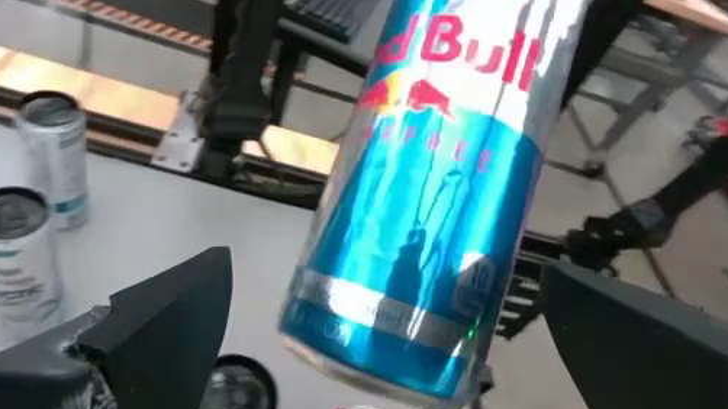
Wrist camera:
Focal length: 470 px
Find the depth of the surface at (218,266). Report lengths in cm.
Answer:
9.7
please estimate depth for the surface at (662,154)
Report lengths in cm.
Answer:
328.5
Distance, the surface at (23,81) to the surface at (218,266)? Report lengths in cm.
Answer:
74.4
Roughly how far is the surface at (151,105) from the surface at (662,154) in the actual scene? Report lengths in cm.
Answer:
350.6
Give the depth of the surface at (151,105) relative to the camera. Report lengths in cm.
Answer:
70.9
